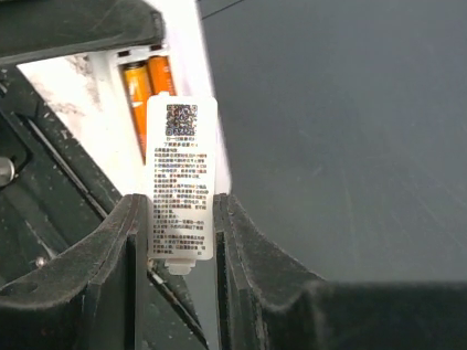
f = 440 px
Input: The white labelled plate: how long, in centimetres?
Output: 6.2 cm
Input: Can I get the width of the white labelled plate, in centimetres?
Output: 2.3 cm
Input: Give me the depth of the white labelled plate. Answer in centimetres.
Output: 14.6 cm
